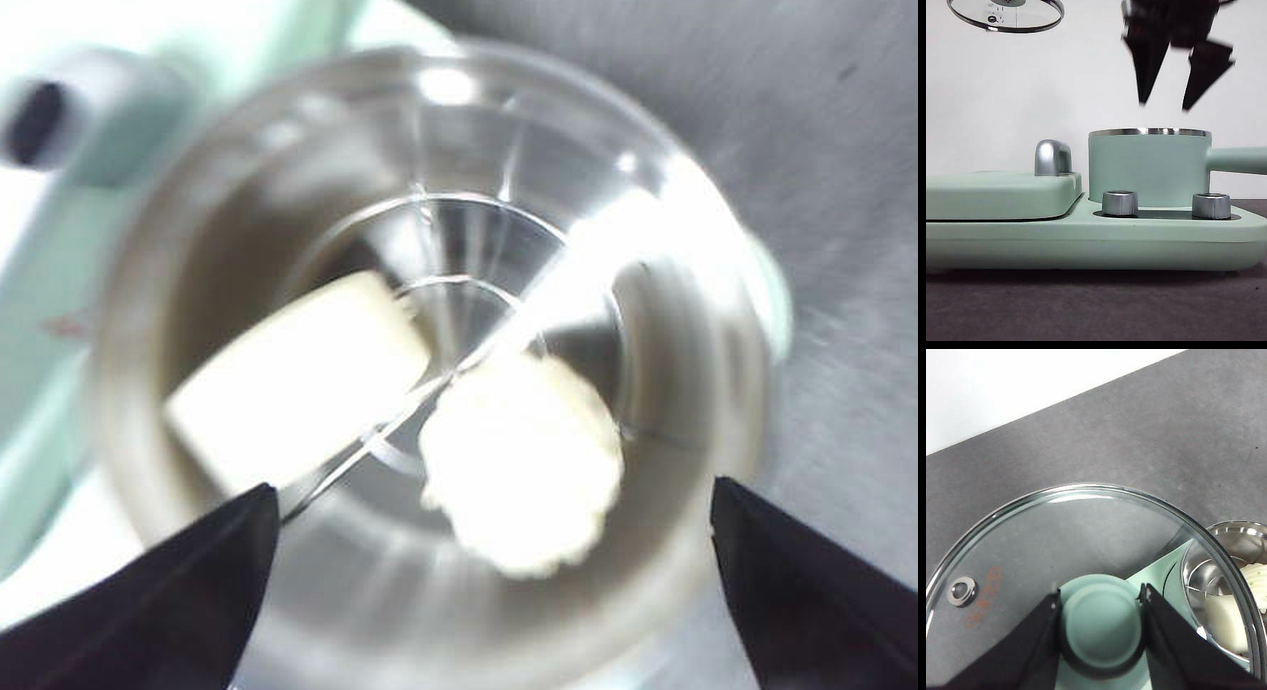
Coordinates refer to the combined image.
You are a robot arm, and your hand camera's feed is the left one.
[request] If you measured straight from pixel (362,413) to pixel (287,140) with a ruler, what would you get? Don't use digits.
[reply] three inches
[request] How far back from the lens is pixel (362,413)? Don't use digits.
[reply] seven inches
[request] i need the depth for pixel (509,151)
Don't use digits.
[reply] seven inches
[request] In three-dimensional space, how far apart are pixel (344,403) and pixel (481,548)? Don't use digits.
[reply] two inches
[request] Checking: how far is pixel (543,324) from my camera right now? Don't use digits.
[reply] nine inches
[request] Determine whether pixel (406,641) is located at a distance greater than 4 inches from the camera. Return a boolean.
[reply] true
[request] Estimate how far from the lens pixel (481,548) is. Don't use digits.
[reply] seven inches
